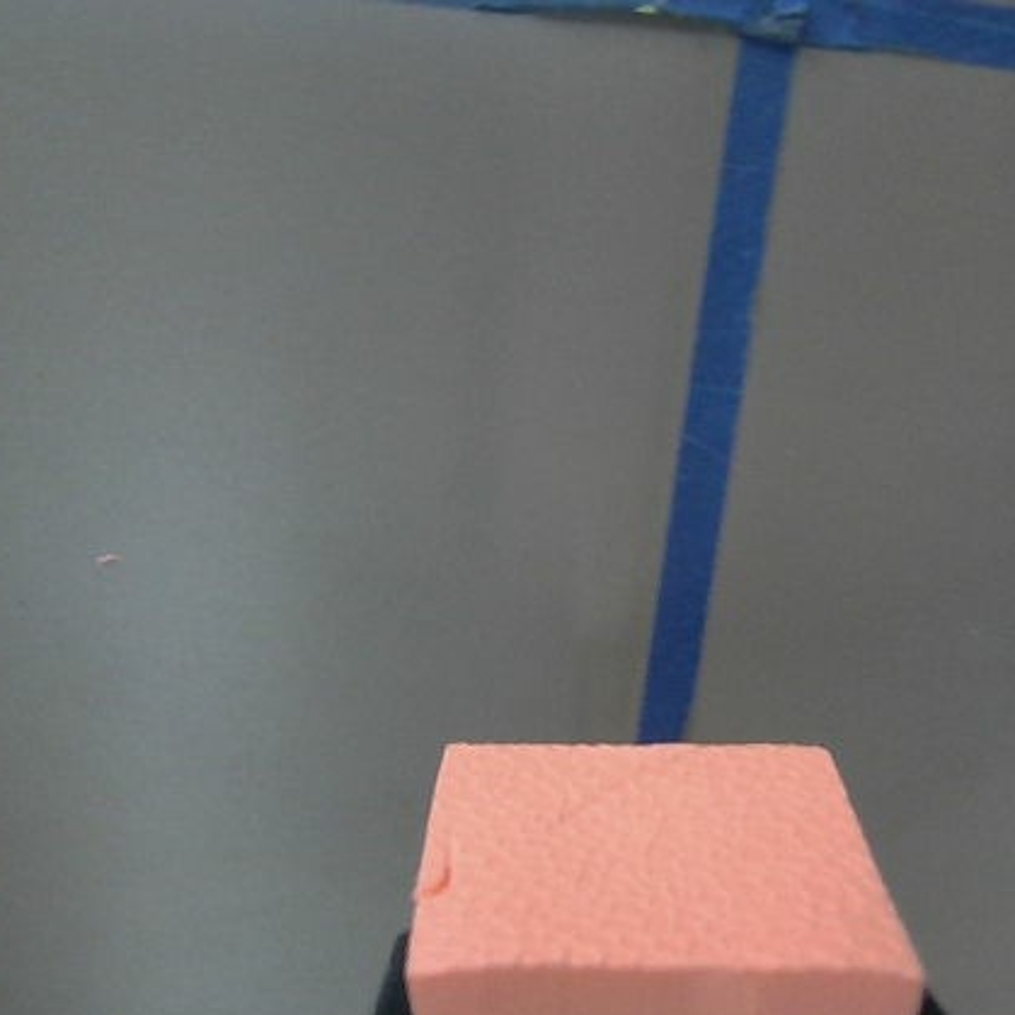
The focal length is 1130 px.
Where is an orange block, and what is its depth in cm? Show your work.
Pixel: (662, 967)
Opposite edges: (410, 954), (914, 954)
Apparent size = 914 - 410 = 504 px
Physical size ≈ 5.4 cm
Depth = focal length * physical size / apparent size = 1130 * 5.4 / 504 = 12.1 cm
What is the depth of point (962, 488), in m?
0.204
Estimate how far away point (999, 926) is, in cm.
22.1
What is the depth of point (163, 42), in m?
0.196
